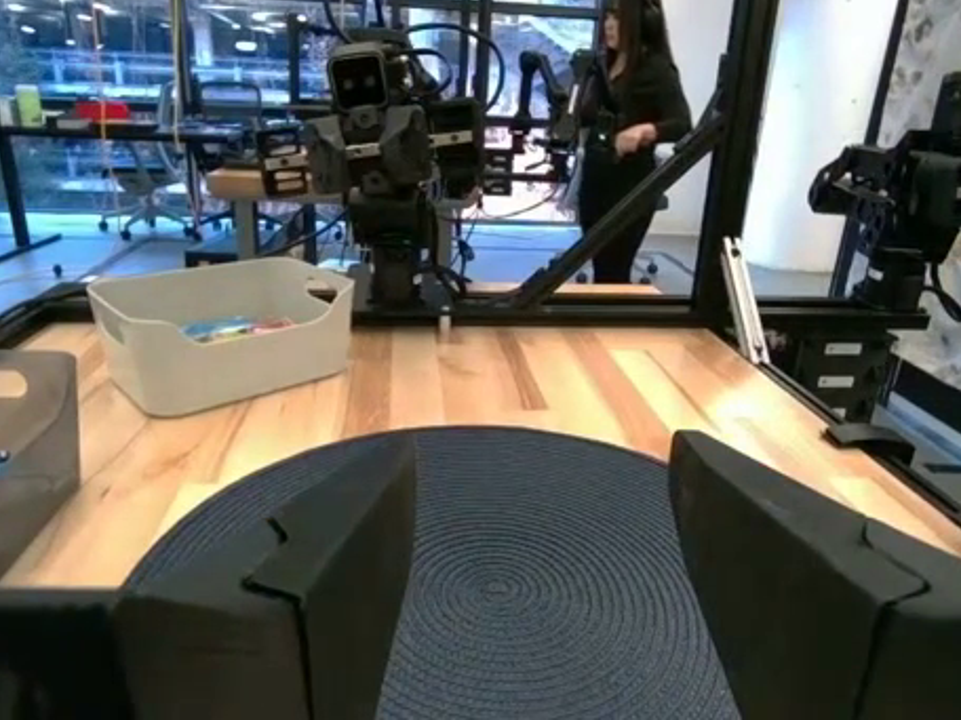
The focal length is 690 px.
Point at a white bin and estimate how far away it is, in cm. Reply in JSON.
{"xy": [182, 375], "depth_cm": 52.0}
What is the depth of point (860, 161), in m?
0.82
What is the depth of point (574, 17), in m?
3.91
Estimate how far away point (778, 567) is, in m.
0.07
